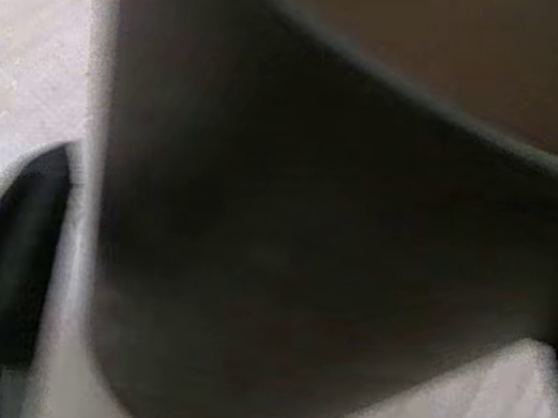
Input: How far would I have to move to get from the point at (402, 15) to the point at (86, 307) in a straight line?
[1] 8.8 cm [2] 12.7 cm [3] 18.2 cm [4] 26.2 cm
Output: [1]
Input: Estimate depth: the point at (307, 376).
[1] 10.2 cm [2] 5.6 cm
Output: [1]
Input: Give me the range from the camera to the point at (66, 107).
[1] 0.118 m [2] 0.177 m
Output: [2]
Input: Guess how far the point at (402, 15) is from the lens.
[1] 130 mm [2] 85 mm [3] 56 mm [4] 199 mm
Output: [1]
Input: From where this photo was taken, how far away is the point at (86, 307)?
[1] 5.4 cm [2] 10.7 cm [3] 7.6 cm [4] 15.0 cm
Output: [4]
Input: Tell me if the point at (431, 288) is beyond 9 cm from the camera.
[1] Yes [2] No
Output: [2]
